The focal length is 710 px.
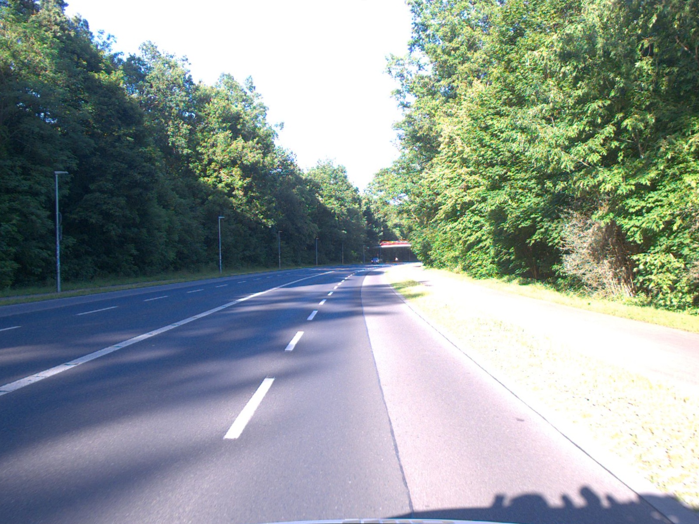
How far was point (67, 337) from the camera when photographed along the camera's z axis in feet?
45.9

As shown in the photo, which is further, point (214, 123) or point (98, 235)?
point (214, 123)

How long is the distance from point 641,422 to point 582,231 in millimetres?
17797

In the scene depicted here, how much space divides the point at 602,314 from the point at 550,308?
113 inches

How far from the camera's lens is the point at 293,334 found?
15006 millimetres

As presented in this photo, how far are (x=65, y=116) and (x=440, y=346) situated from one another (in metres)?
30.5

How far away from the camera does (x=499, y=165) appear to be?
3219cm

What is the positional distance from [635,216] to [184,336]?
12731 mm

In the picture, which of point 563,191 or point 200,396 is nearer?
point 200,396

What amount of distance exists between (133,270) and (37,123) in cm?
1535

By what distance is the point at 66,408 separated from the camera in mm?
7503

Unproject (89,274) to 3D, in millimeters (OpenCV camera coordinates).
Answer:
(-15356, 692, 41961)

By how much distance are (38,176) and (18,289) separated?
20.9 ft

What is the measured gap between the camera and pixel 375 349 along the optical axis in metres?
12.6

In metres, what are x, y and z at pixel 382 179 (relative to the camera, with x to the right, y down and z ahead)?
(3.55, -8.42, 75.18)

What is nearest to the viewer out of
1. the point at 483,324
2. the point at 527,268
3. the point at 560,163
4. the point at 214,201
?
the point at 483,324

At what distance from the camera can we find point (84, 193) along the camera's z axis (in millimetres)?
47005

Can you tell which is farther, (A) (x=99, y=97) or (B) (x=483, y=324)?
(A) (x=99, y=97)

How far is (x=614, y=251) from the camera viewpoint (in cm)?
2308

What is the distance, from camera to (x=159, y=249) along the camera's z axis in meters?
51.0

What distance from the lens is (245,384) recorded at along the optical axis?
8.97 meters

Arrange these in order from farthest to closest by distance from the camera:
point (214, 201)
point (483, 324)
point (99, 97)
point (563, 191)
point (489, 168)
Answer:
point (214, 201) → point (99, 97) → point (489, 168) → point (563, 191) → point (483, 324)

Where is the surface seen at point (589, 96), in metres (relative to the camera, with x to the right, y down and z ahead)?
(6.72, -4.40, 19.59)
